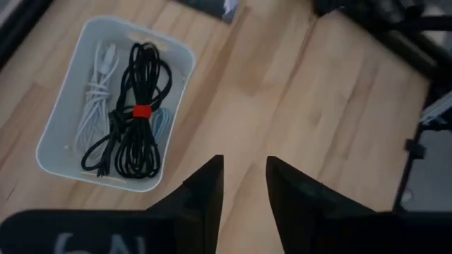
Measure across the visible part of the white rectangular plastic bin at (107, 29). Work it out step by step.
Actual size ≈ 21.1 cm
Edge pixels: (92, 182), (146, 29)
Apparent size = √((146 − 92)² + (182 − 29)²) = 162 px
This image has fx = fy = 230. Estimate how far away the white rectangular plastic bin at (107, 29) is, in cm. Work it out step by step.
Depth = focal length × actual size / apparent size = 230 × 21.1 / 162 = 30.0 cm
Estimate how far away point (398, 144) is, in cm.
50.2
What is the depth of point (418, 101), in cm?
53.2
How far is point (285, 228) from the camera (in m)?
0.083
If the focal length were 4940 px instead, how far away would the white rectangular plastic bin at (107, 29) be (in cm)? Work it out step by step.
Depth = focal length × actual size / apparent size = 4940 × 21.1 / 162 = 643.4 cm
